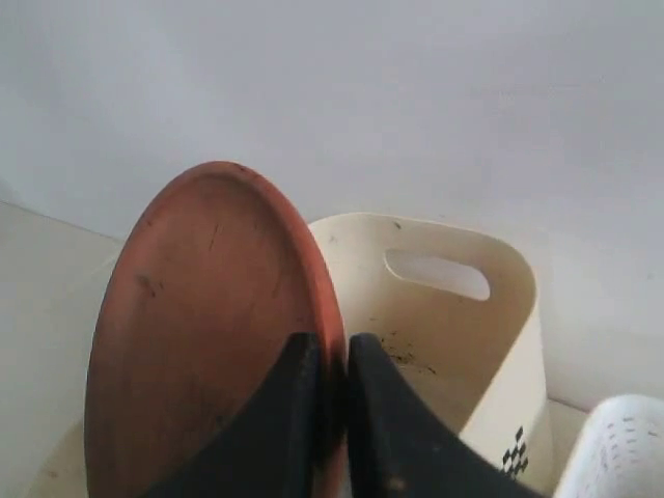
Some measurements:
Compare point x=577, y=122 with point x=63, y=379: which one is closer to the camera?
point x=577, y=122
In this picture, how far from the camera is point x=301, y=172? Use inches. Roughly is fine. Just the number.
14
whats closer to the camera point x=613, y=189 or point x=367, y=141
point x=613, y=189
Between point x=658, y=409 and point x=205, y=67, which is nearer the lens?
point x=658, y=409
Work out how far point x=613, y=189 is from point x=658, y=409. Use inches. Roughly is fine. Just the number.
4
